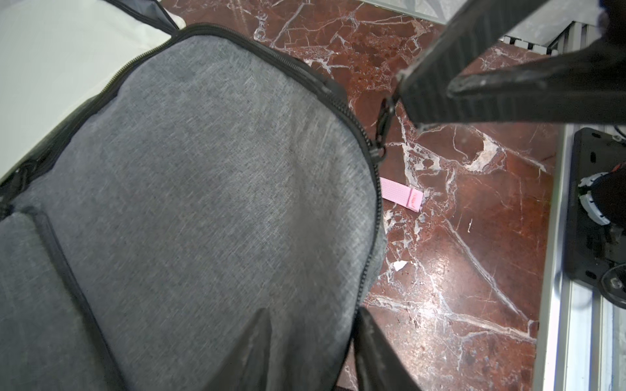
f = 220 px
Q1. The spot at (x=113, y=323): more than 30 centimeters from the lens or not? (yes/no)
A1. No

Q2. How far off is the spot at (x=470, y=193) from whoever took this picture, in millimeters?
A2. 281 millimeters

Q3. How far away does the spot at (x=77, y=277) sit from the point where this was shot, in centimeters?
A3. 15.0 centimeters

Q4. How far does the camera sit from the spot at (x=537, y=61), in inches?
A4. 3.0 inches

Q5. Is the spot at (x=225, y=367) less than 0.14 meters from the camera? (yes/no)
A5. Yes

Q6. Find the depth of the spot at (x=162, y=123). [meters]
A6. 0.157 meters

